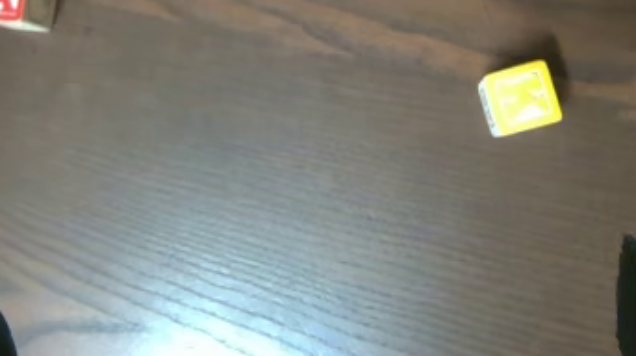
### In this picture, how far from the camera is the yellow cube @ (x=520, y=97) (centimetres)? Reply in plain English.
I'd estimate 28.7 cm.

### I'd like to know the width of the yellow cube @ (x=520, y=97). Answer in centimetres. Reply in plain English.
About 3.4 cm, judging by the image.

